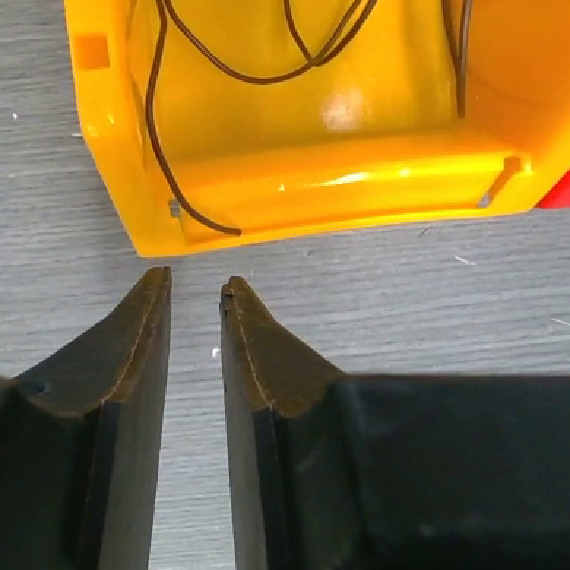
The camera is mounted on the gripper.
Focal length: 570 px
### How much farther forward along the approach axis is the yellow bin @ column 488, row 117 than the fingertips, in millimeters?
49

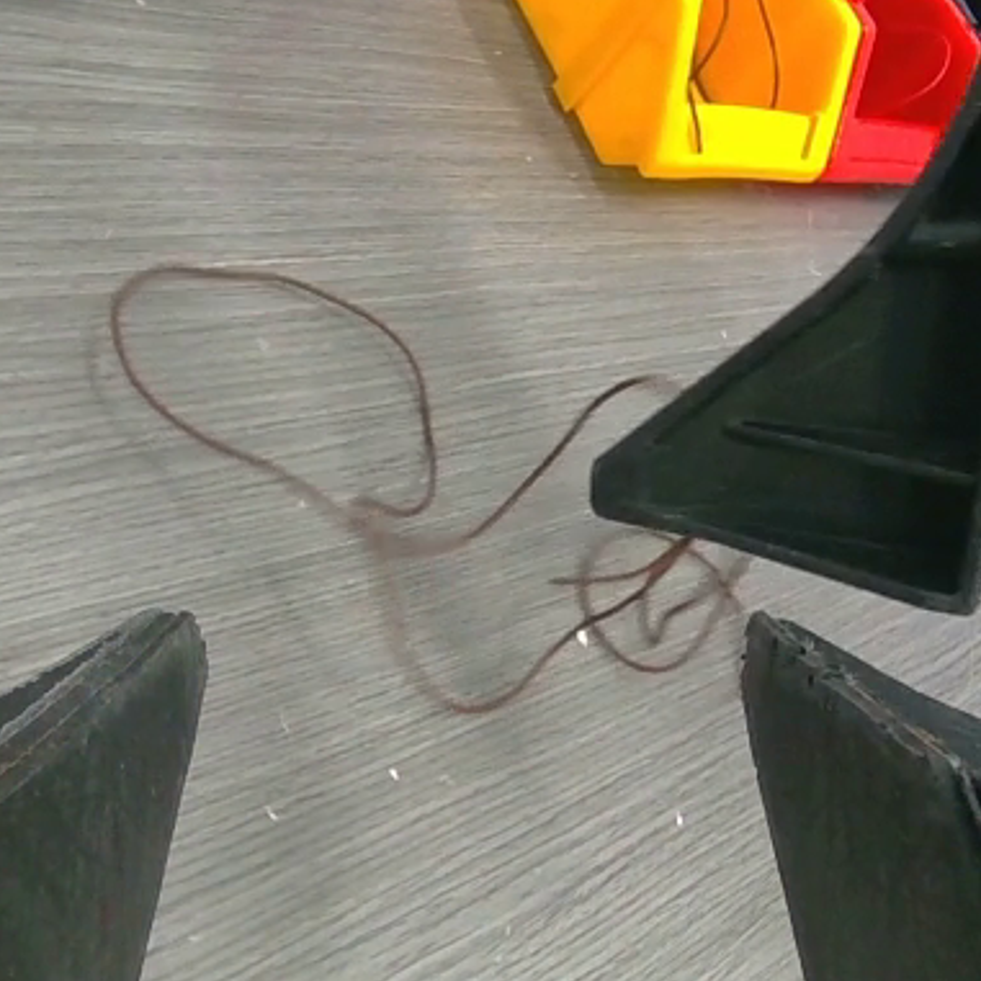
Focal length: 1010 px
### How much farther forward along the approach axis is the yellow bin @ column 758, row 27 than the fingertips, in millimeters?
388

